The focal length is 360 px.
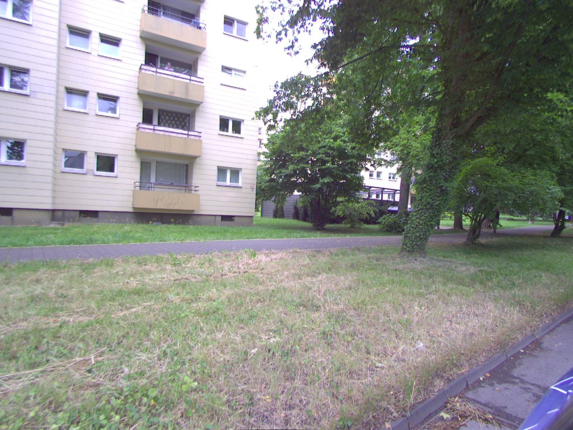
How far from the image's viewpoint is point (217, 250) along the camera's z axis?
846 centimetres

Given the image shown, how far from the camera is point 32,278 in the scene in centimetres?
491

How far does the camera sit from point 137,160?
16.8 m

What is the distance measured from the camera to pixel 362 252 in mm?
10271

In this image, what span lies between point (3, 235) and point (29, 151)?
5.13 m

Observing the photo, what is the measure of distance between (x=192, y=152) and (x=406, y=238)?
12.0 m

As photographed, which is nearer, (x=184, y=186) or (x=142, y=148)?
(x=142, y=148)

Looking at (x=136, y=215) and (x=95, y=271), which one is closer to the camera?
(x=95, y=271)

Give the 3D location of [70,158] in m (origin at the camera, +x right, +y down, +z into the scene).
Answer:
(-9.68, -2.43, 15.60)

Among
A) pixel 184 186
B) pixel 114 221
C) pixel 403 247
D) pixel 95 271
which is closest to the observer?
pixel 95 271

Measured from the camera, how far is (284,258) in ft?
25.8

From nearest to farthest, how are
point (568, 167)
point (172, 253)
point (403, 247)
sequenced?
point (172, 253)
point (403, 247)
point (568, 167)

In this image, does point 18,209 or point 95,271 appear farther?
point 18,209

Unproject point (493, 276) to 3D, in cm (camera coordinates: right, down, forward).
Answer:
(390, 111, 683)

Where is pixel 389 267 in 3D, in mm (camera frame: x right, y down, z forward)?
(2110, 1032, 7393)

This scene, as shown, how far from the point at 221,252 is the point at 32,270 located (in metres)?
3.91

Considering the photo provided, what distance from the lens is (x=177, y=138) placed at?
1702cm

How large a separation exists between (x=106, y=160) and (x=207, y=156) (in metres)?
5.40

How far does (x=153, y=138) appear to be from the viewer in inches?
649

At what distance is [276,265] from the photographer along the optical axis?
706 centimetres

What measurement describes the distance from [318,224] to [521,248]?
9.44 metres

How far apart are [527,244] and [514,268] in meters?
8.56

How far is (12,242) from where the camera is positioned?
858 centimetres
